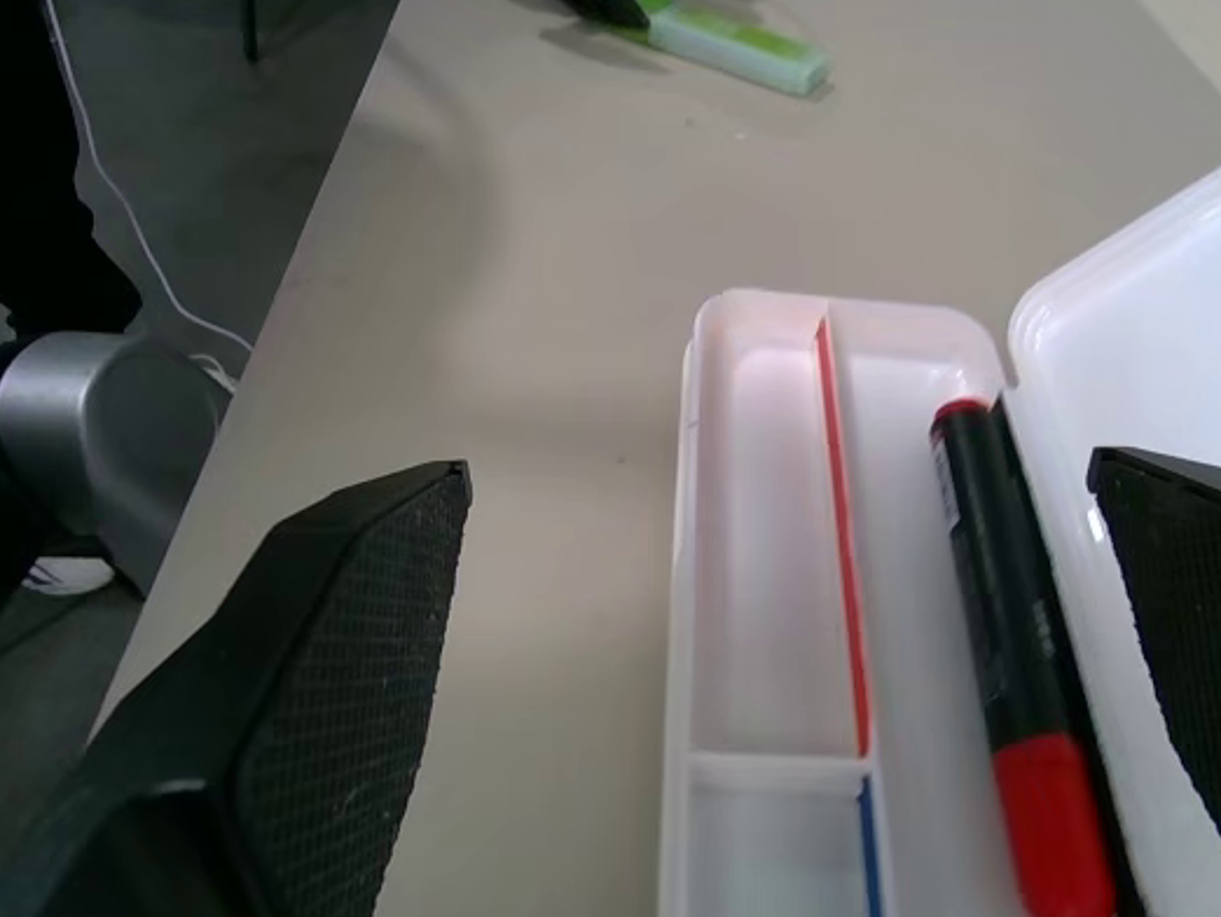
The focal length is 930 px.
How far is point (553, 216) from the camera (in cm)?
32.0
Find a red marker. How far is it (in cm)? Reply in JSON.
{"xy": [1021, 691], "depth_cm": 19.8}
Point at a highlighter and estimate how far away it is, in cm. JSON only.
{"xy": [728, 43], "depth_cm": 39.2}
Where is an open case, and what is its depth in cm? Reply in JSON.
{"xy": [957, 621], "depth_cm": 22.2}
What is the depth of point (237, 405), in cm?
25.3
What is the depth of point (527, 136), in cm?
35.4
